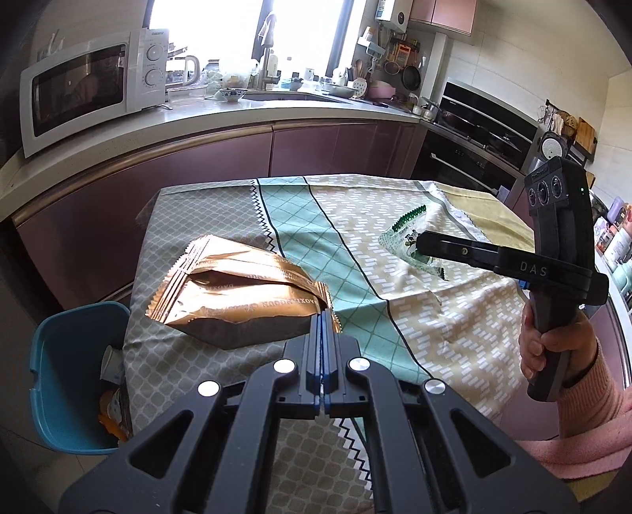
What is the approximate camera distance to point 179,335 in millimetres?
171

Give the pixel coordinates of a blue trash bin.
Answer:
[75,376]

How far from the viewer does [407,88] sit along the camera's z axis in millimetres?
1742

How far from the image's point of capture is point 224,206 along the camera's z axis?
0.326 m

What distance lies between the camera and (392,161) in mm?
1543

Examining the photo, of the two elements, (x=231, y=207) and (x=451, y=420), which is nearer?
(x=451, y=420)

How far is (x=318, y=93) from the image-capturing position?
4.082 feet

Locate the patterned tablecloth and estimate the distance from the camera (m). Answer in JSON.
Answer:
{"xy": [395, 277], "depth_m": 0.287}

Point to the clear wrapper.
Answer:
(403, 233)

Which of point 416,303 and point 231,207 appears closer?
point 416,303

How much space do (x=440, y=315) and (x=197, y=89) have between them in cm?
83.9

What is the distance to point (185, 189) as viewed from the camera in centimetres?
34.0

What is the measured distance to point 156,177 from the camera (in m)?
0.437

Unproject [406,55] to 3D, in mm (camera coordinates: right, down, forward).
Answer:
(805, -1834, 1559)

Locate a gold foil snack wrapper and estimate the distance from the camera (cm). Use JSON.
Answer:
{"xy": [237, 293], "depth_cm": 11.9}

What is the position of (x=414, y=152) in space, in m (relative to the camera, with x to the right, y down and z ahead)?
(0.732, -0.788, 1.640)

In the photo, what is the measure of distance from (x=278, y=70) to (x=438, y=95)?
154.3 centimetres

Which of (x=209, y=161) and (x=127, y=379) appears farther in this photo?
(x=209, y=161)

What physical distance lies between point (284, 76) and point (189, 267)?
1.368m

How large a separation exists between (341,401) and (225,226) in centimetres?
27.2

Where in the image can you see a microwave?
(91, 87)

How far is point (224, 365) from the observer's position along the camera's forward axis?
0.169m
